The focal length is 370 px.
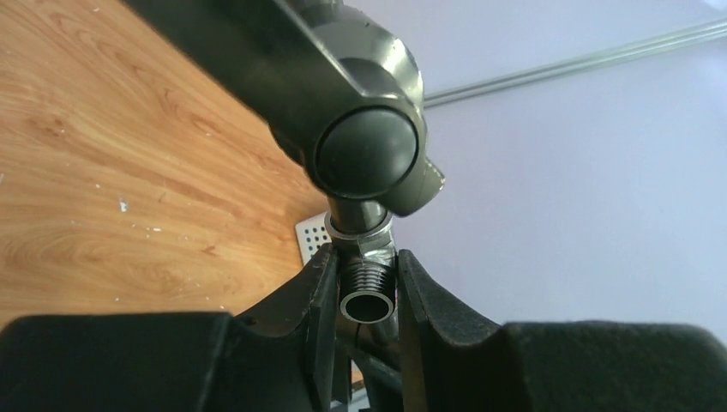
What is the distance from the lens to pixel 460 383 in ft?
0.167

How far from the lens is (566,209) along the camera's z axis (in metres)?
0.856

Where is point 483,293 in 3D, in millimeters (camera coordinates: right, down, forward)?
(267, 198, 867)

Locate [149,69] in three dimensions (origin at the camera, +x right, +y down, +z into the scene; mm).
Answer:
(-241, -153, 400)

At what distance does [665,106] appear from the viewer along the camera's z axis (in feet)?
2.768

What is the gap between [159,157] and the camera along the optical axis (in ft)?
1.300

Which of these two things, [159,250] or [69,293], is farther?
[159,250]

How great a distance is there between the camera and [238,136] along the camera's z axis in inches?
21.00

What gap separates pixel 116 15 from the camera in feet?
1.222

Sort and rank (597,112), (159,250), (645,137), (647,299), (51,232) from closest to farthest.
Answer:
(51,232), (159,250), (647,299), (645,137), (597,112)

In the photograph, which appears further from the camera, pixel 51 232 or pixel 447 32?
pixel 447 32

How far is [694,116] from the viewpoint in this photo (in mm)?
816

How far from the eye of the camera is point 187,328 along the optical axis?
0.034 m

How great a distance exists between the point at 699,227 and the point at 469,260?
472mm

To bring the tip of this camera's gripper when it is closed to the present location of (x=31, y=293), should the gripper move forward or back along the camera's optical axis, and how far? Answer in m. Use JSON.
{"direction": "forward", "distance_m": 0.119}

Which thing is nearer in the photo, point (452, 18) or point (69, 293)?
point (69, 293)

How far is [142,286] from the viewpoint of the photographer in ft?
1.160

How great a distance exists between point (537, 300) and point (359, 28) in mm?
867

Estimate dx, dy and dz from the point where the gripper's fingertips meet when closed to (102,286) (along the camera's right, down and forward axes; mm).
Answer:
(-232, 48, 168)

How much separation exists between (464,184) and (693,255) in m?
0.494

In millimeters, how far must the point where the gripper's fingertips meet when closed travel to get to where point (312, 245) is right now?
492

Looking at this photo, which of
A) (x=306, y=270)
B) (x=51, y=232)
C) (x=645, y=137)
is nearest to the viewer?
(x=306, y=270)

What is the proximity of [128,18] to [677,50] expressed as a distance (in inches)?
43.94

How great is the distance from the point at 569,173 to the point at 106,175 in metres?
0.901

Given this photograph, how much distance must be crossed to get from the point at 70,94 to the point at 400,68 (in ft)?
1.173

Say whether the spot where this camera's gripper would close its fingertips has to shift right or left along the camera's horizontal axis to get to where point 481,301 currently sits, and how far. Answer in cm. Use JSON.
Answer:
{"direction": "right", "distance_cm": 26.1}

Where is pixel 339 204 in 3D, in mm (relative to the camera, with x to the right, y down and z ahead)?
(-10, -2, 122)
